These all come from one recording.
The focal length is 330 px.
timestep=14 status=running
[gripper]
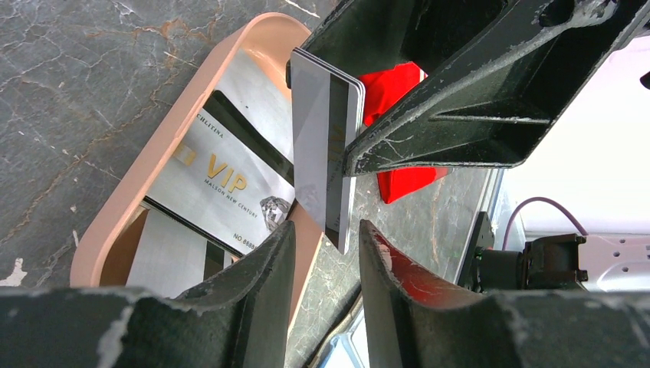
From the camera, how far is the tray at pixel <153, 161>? 5.3 inches
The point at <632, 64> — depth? 19.7 inches
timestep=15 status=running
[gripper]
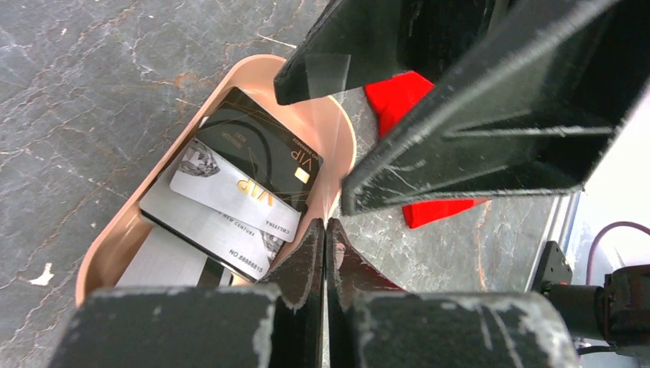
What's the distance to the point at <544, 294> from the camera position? 16.8 inches
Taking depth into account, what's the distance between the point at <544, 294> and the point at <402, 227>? 10.1 inches
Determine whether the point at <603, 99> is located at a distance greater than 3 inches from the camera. yes
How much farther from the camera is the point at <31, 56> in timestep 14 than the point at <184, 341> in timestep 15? 4.1 inches
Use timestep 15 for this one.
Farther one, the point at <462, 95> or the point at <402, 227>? the point at <402, 227>
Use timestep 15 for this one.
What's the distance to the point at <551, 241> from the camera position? 19.0 inches
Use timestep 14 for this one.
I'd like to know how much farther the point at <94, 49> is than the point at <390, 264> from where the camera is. 2.4 inches
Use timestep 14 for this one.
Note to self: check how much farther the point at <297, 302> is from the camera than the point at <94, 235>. 2.1 inches
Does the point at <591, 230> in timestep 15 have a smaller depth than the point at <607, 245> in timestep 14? no
